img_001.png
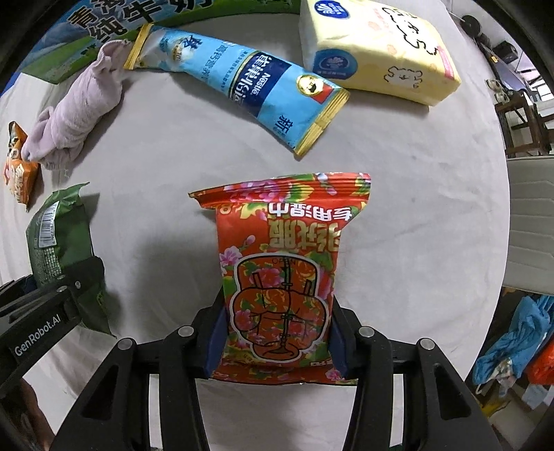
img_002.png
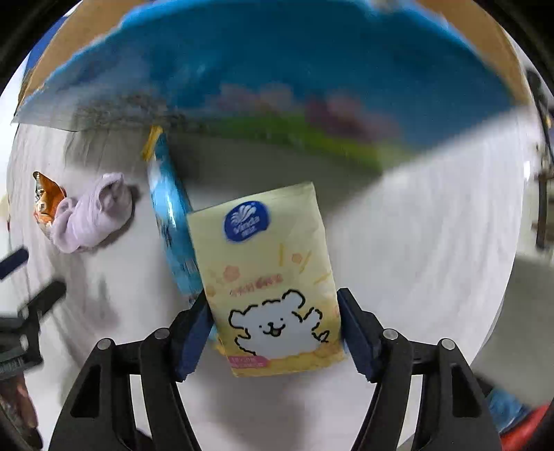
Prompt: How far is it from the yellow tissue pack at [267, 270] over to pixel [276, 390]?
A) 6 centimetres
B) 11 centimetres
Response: B

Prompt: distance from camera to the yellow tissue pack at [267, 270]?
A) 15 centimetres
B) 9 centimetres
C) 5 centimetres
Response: B

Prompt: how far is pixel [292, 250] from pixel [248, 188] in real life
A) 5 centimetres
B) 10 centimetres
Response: B

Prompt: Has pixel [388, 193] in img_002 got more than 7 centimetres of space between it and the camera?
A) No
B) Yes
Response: B

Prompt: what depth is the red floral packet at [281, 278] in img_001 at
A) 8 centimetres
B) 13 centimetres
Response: A

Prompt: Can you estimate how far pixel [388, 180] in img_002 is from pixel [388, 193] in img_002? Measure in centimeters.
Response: 1 centimetre

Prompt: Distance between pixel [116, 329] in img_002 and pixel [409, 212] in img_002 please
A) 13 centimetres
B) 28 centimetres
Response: B

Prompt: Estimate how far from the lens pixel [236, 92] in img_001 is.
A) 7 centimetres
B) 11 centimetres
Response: B

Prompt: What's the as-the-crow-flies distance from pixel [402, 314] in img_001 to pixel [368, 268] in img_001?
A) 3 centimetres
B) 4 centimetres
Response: B

